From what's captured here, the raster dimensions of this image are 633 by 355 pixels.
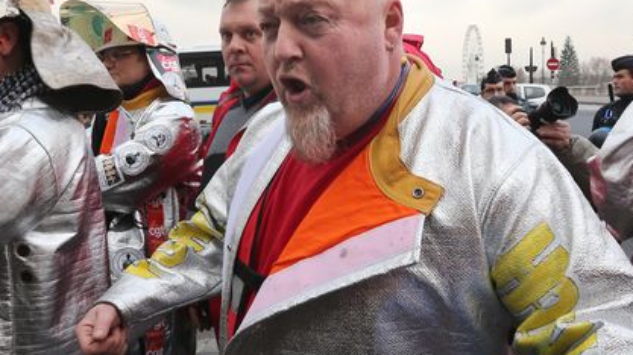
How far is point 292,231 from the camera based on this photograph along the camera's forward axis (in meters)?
1.54

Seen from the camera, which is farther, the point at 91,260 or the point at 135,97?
the point at 135,97

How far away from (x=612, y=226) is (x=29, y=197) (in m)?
2.11

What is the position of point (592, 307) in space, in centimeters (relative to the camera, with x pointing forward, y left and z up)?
(124, -46, -22)

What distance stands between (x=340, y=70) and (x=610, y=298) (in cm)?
65

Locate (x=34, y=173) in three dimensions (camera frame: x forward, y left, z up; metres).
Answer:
(1.74, 0.71, 0.01)

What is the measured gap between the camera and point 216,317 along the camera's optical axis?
320 cm

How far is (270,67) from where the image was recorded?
1.56 m

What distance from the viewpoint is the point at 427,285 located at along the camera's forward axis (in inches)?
51.8

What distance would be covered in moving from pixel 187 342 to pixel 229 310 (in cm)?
190

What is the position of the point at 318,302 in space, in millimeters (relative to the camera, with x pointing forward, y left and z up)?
(1348, -2, -236)

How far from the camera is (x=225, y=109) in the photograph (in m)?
3.52

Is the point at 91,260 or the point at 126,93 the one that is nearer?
the point at 91,260

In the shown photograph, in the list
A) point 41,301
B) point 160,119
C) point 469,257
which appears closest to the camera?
point 469,257

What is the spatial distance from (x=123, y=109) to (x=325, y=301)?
2561 millimetres

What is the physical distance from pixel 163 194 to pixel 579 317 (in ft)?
8.32

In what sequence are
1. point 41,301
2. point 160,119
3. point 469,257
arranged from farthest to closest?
point 160,119
point 41,301
point 469,257

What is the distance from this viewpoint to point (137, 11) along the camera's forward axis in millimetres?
3796

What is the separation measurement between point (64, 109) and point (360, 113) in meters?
0.96

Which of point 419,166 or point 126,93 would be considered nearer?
point 419,166

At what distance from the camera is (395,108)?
58.0 inches

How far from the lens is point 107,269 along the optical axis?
209 centimetres

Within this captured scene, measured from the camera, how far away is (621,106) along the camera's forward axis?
703cm
